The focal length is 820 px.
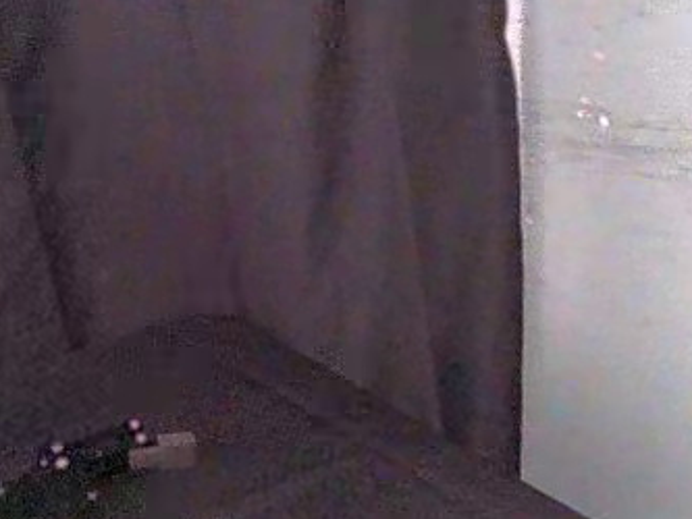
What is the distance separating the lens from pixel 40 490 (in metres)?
0.374

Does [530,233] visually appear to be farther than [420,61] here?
Yes

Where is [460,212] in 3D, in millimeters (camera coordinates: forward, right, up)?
(886, 118, 49)

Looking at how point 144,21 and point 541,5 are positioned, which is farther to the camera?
point 541,5

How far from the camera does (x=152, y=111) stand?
2.607 feet

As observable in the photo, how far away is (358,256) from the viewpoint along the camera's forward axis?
0.908 m

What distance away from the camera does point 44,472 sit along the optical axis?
0.383m

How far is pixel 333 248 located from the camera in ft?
2.956

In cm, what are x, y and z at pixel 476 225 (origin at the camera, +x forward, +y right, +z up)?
(88.4, 13.5, 3.5)

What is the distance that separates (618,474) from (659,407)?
107mm

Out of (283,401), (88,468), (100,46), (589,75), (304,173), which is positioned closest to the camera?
(88,468)

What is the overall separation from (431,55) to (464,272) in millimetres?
233

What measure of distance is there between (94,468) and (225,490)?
0.197 m

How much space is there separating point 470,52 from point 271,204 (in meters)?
0.251

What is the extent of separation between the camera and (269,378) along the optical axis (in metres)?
0.743

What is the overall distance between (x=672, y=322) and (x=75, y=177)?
0.586m

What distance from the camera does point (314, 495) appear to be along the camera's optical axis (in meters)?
0.573

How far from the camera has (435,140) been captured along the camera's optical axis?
86.8cm

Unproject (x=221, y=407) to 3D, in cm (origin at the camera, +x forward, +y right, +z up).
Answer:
(69.6, -10.8, -12.8)

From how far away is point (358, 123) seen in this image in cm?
85.9

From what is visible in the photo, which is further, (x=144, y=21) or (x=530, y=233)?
(x=530, y=233)

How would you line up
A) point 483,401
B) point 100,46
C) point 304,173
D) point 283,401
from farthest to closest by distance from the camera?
point 483,401 → point 304,173 → point 100,46 → point 283,401

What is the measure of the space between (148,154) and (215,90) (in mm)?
92
